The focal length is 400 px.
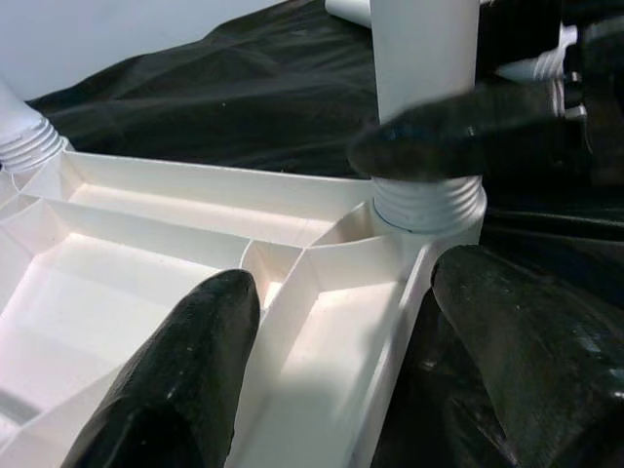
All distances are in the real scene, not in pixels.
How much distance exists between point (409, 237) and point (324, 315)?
5.0 centimetres

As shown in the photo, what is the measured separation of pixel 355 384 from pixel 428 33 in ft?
0.389

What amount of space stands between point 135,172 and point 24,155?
0.076m

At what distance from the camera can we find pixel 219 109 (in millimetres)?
351

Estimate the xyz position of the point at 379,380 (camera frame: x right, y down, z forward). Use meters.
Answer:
(0.021, 0.049, 0.131)

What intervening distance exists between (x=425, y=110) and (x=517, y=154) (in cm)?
2.8

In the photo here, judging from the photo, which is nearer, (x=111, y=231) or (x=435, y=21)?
(x=435, y=21)

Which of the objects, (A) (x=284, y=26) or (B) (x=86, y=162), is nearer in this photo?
(B) (x=86, y=162)

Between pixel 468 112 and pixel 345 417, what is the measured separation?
10.6cm

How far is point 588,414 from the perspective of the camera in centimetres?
5.4

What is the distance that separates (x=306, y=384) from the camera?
0.498 feet

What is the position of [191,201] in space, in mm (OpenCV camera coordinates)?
(-79, -20, 249)

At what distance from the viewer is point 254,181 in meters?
0.218

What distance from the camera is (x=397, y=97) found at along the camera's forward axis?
12.7 centimetres

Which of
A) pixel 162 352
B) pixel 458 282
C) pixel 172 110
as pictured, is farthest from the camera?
pixel 172 110

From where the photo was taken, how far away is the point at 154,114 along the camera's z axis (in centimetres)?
36.5

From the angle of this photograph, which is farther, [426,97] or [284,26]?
[284,26]

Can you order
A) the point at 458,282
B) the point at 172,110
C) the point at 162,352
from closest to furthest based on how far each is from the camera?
the point at 162,352 < the point at 458,282 < the point at 172,110

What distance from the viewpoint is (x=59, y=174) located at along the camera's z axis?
0.897ft

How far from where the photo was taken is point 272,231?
0.705 ft

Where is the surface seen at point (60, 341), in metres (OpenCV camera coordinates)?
(-0.128, 0.054, 0.196)

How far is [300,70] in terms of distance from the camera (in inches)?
15.29
